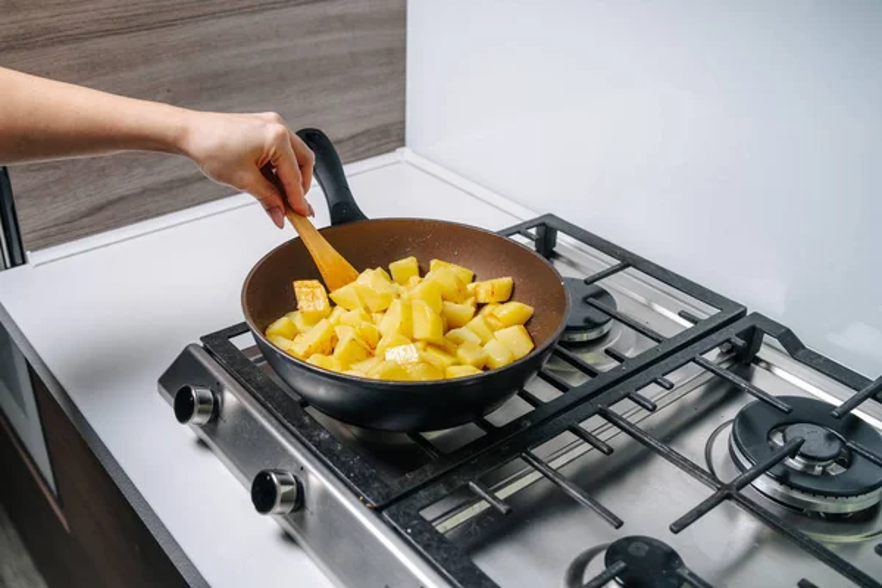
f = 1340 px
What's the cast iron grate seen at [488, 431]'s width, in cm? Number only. 23.1
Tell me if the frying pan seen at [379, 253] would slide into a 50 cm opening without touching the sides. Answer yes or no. yes
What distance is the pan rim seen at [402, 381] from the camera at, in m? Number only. 1.058
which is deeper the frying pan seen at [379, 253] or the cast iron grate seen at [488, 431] frying pan
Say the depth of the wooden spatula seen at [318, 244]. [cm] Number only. 123.3
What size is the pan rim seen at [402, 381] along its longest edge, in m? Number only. 0.249
